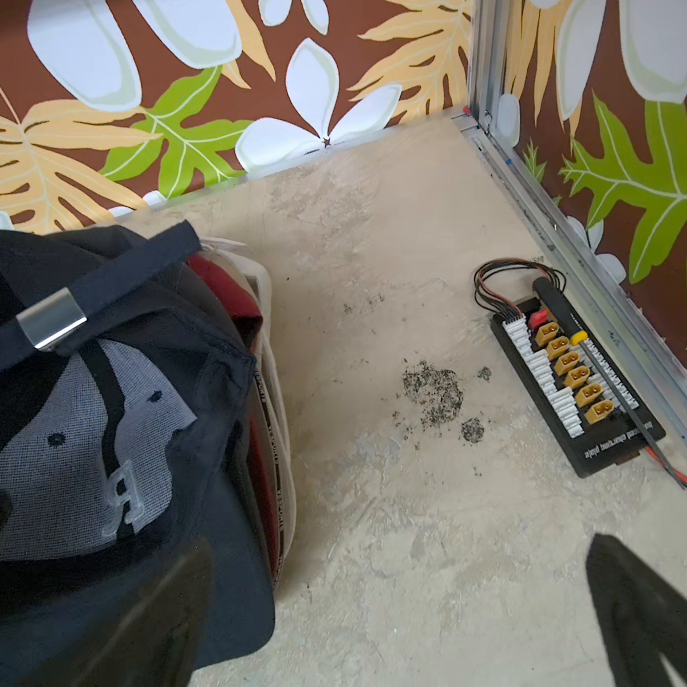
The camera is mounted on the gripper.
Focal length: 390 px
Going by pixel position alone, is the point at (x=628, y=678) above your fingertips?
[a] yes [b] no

[b]

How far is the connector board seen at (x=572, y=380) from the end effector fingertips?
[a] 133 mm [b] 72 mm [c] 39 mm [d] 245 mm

[d]

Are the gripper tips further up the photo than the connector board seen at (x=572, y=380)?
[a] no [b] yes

[a]

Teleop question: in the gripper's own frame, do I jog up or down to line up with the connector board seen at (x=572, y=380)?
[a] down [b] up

[a]

